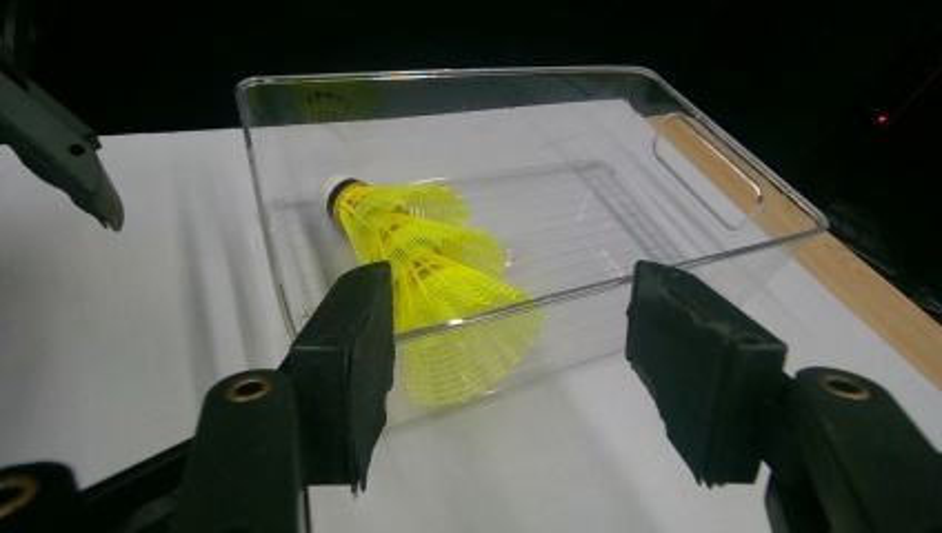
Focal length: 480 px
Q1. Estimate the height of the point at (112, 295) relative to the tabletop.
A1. 0.0 centimeters

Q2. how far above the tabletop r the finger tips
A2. 11.7 centimeters

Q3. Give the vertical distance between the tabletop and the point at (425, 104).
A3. 5.5 centimeters

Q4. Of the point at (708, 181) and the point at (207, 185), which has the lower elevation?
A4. the point at (207, 185)

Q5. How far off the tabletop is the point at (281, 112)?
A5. 5.7 centimeters

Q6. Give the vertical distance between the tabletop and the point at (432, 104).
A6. 5.5 centimeters

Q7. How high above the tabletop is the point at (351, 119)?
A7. 4.8 centimeters

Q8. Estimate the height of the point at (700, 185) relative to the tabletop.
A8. 3.6 centimeters

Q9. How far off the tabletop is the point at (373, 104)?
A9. 5.7 centimeters

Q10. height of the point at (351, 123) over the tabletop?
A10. 4.5 centimeters

